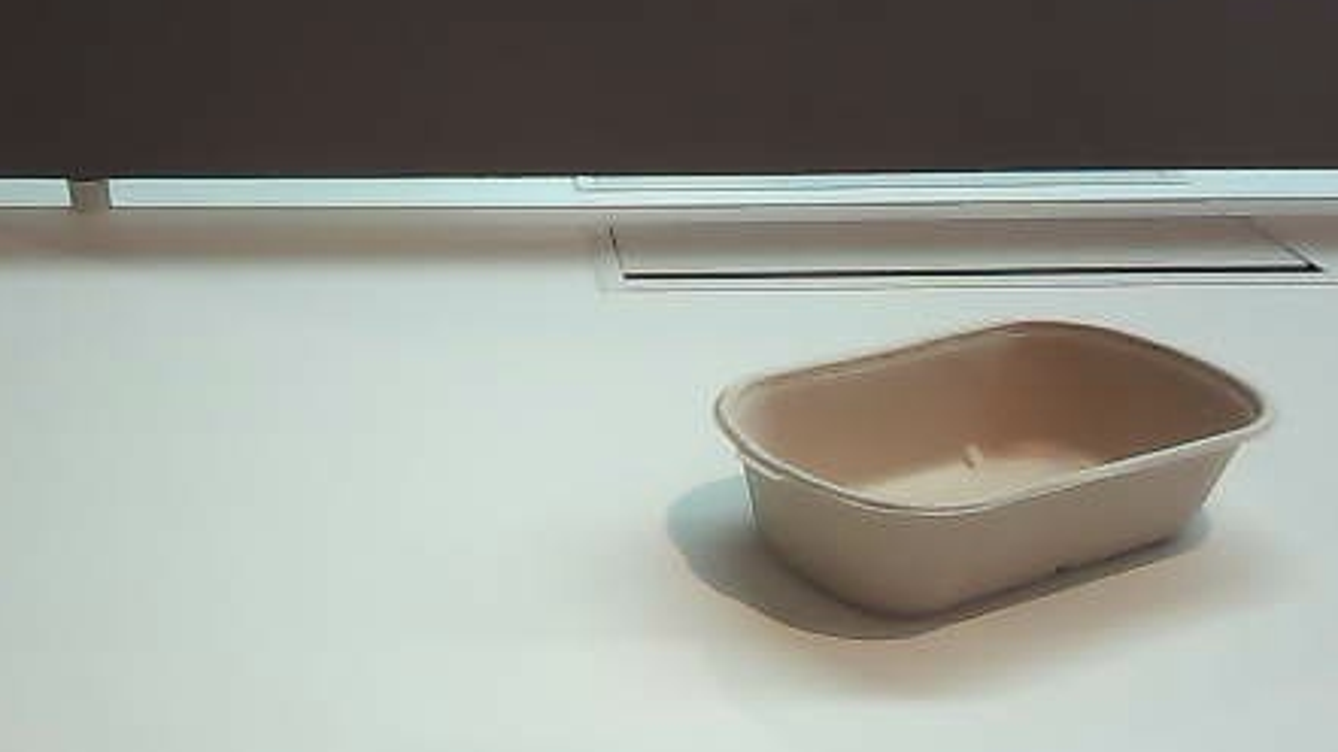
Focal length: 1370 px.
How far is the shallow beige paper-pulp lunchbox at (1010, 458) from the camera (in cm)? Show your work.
True span ~ 18.1 cm
Endpoints: (756, 513), (1263, 404)
Span in pixels = sqrt((1263 - 756)**2 + (513 - 404)**2) = 519 px
Depth = focal length * true span / span in pixels = 1370 * 18.1 / 519 = 47.8 cm
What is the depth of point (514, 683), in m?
0.409
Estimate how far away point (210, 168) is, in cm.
83.5
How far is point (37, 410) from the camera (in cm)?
58.7
